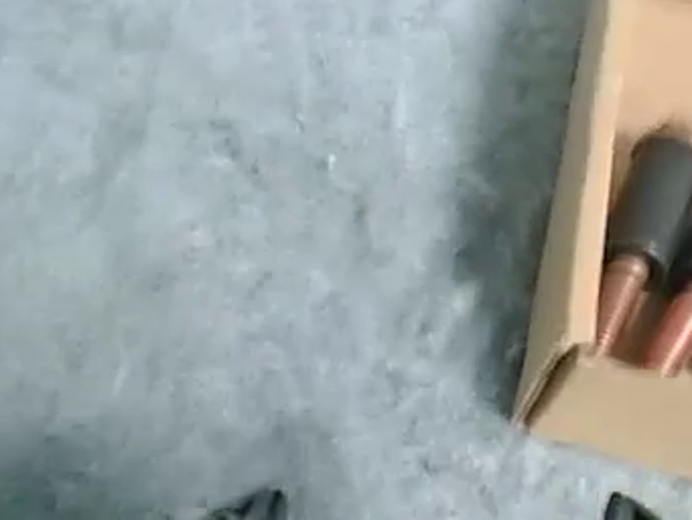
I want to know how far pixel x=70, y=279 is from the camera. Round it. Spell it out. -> Twenty-one centimetres
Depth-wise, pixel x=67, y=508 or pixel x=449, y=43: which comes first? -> Pixel x=67, y=508
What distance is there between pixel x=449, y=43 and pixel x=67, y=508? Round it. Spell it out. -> Sixteen centimetres
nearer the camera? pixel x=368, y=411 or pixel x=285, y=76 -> Pixel x=368, y=411
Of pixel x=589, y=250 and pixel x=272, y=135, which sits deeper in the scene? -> Pixel x=272, y=135
